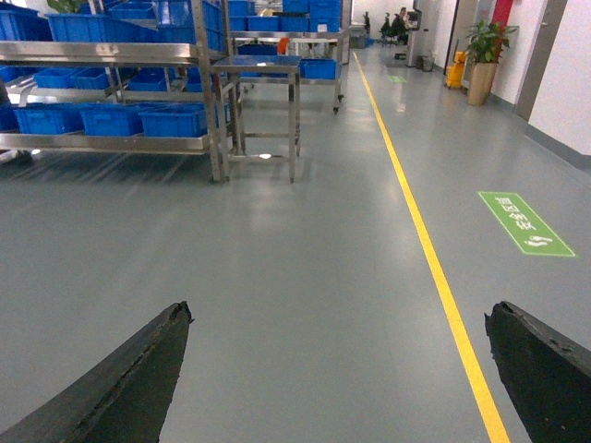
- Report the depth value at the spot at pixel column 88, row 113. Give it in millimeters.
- 2371 millimeters.
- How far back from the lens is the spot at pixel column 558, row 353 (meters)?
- 0.079 meters.
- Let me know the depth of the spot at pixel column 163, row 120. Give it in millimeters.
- 2337 millimeters.
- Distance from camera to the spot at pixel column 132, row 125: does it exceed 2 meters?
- Yes.
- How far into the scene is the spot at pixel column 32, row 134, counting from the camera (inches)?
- 96.3 inches.
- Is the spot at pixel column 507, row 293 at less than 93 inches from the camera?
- Yes.
